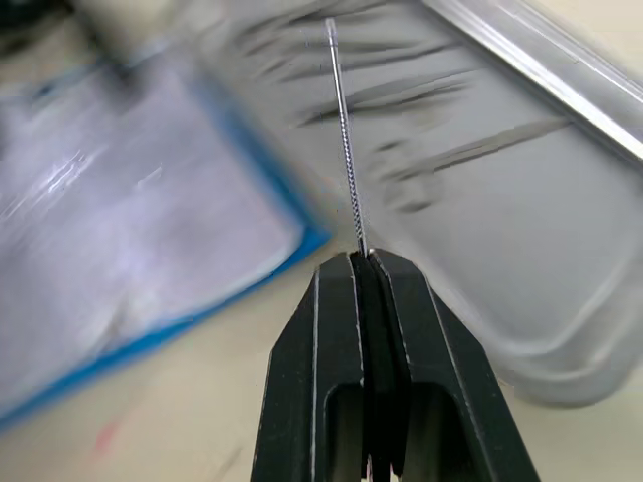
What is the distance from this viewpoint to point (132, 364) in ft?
0.537

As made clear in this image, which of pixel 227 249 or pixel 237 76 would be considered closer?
pixel 227 249

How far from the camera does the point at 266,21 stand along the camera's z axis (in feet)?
0.880

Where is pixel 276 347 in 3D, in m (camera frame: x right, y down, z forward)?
(-0.007, 0.018, 0.063)

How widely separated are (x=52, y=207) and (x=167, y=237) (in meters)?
0.057

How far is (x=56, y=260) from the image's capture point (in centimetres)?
17.3

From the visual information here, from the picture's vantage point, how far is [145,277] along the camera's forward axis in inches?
6.78

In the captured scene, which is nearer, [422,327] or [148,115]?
[422,327]

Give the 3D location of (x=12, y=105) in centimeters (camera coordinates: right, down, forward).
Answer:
(-16.4, -6.9, 20.5)

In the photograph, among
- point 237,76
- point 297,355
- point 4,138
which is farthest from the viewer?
point 237,76

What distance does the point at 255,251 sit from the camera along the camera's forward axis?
182 mm

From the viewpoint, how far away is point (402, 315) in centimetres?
6.5

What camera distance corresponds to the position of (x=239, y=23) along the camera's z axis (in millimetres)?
260

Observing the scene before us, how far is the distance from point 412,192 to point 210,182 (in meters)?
0.105

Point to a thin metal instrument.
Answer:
(346, 140)

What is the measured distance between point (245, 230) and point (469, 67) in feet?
0.630

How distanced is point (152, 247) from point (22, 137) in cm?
9.6

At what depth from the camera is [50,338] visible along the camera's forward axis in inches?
6.25
